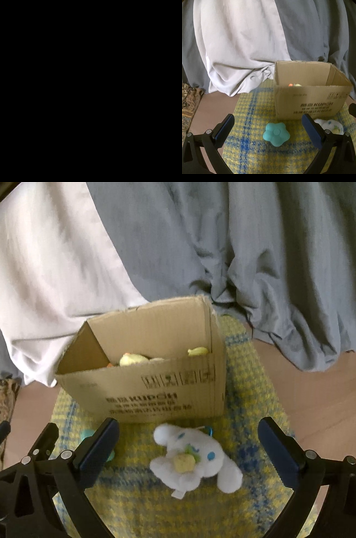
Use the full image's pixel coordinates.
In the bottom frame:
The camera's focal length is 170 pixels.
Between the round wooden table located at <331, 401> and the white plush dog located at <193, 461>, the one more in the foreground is the white plush dog.
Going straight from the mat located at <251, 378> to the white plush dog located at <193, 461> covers 20.1 centimetres.
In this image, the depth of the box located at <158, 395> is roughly 21.2 centimetres.
